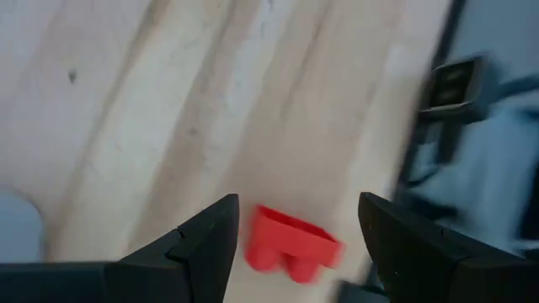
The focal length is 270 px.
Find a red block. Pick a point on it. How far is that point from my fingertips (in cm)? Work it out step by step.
Where the fingertips would meet: pixel (296, 201), depth: about 11.0 cm
Red block: pixel (289, 243), depth: about 17.2 cm
Ahead = object depth - fingertip depth = 17.2 - 11.0 = 6.2 cm
Right of the fingertips: about 0.1 cm
Down from the fingertips: about 3.7 cm
Distance = sqrt(ahead^2 + right^2 + down^2) = sqrt(6.2^2 + 0.1^2 + 3.7^2) = 7.2 cm
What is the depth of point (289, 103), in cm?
21.1
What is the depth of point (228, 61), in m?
0.200
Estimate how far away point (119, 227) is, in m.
0.179
